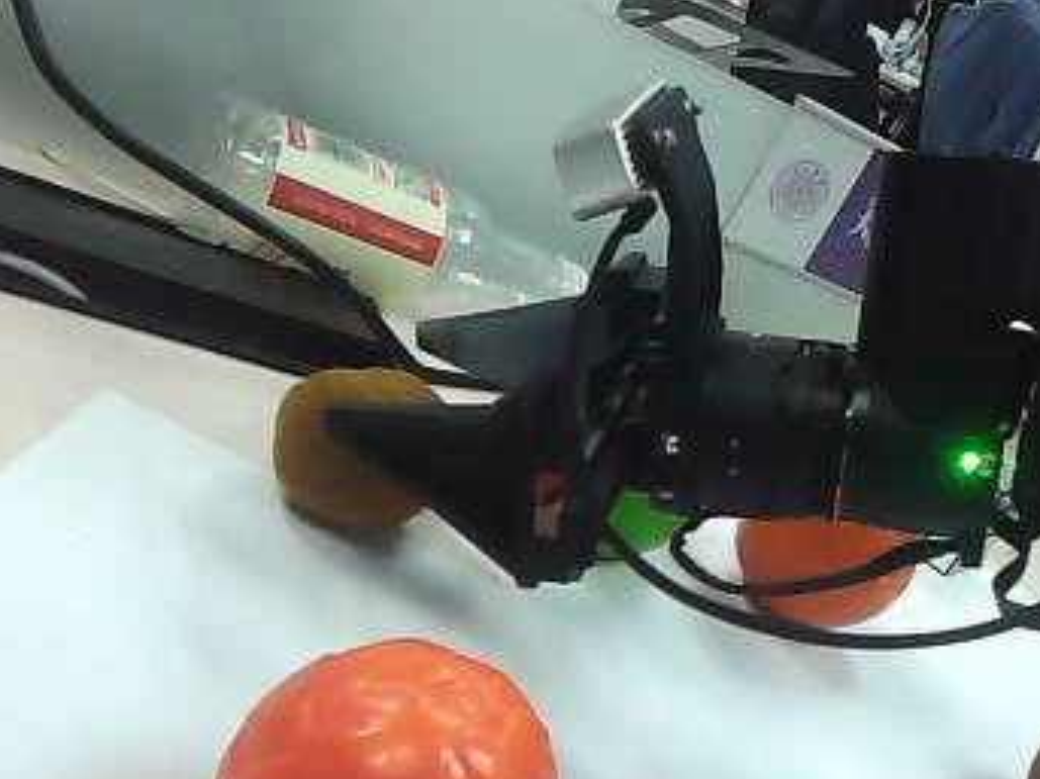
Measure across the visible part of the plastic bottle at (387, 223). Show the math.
True size ≈ 6.2 cm
Opposite edges: (353, 280), (419, 171)
Apparent size = √((419 - 353)² + (280 - 171)²) = 127 px
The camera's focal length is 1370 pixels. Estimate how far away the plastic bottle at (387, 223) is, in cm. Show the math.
Distance = focal length · true size / apparent size = 1370 · 6.2 / 127 = 66.9 cm
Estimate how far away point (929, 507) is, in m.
0.41
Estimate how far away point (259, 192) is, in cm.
60.1
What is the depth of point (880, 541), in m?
0.54
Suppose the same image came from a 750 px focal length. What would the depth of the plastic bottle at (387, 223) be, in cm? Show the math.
Distance = focal length · true size / apparent size = 750 · 6.2 / 127 = 36.6 cm
